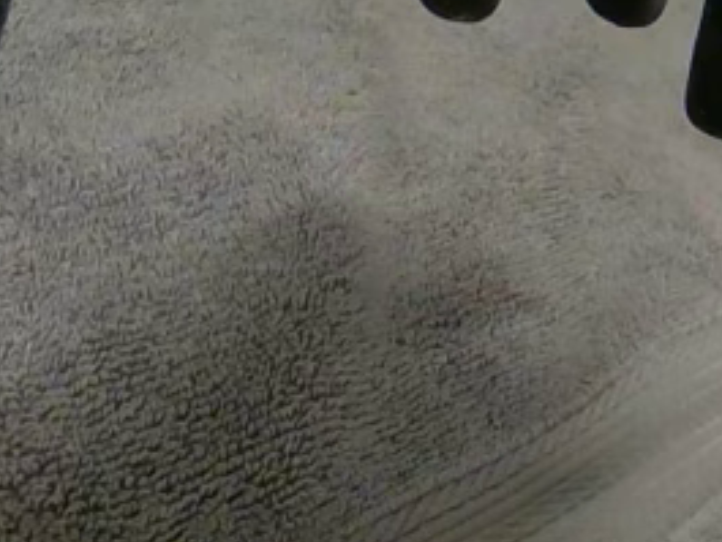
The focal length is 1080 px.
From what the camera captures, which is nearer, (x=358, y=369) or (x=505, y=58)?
(x=358, y=369)

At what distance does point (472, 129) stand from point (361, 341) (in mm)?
94

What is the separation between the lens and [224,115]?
9.73 inches

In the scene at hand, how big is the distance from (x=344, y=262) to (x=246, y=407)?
0.049 m

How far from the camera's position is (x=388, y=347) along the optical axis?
0.736ft

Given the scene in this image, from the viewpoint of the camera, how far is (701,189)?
33.5cm

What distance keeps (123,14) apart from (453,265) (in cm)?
9.4

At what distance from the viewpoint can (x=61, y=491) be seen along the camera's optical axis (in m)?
0.169

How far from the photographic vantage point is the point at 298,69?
27.2 centimetres

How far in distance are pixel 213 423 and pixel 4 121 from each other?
0.243 feet

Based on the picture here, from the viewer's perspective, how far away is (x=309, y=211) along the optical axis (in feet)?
0.787

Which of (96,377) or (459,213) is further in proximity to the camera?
(459,213)

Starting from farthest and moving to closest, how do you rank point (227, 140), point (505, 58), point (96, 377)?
point (505, 58) > point (227, 140) > point (96, 377)

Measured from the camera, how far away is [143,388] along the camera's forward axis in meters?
0.189

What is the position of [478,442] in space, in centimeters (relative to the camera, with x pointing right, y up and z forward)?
(2.4, -3.5, 21.8)

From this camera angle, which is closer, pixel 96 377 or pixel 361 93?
pixel 96 377

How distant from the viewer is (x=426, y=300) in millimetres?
239

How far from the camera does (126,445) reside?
7.10 inches

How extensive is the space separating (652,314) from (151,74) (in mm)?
137

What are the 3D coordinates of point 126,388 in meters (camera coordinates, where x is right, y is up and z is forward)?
(-0.040, -0.021, 0.188)

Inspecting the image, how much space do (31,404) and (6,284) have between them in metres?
0.025

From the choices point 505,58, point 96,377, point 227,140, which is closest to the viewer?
point 96,377

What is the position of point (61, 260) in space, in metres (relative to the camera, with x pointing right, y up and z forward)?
(-0.054, 0.002, 0.200)
